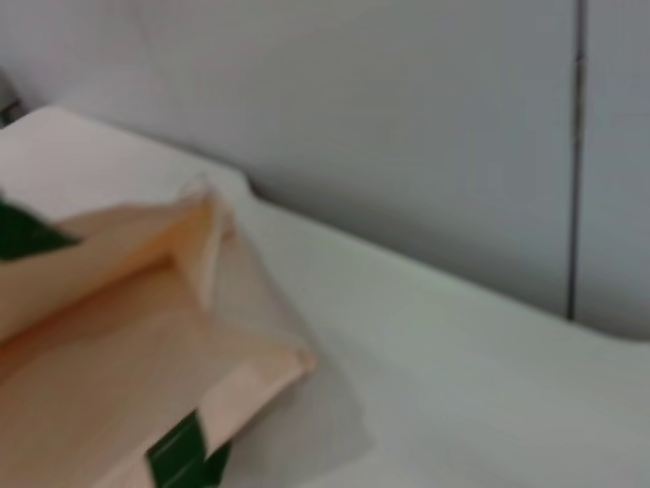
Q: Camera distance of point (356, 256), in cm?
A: 49.6cm
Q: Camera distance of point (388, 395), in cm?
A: 39.1cm
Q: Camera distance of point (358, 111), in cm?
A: 45.2cm
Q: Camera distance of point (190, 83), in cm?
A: 57.5cm
